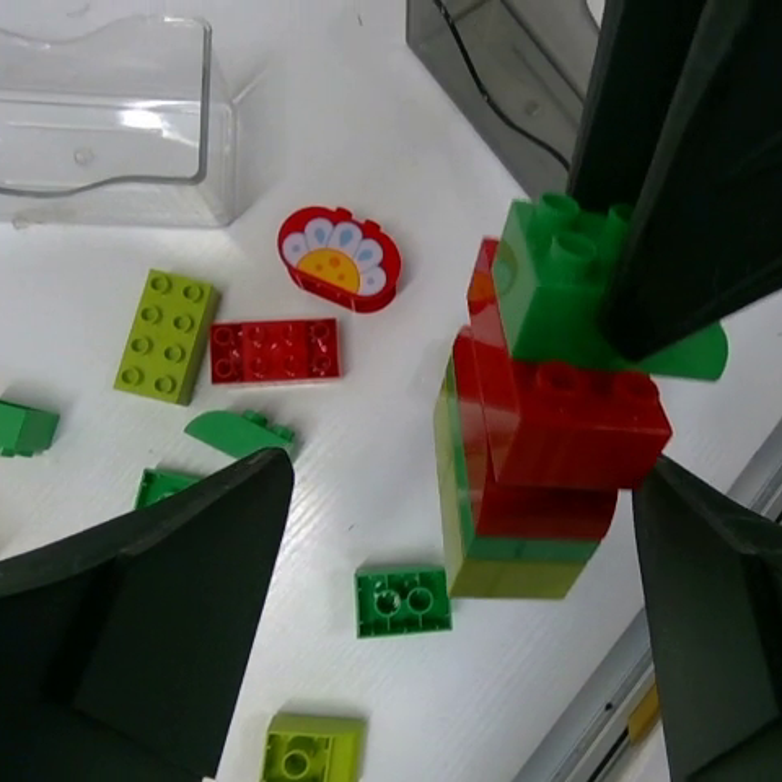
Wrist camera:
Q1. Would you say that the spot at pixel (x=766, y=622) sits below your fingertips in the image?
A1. yes

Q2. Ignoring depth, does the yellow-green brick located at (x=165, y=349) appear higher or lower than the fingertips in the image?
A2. higher

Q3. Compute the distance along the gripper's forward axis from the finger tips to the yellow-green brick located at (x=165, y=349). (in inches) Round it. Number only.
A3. 5

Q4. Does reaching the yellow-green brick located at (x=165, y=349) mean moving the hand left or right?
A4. left

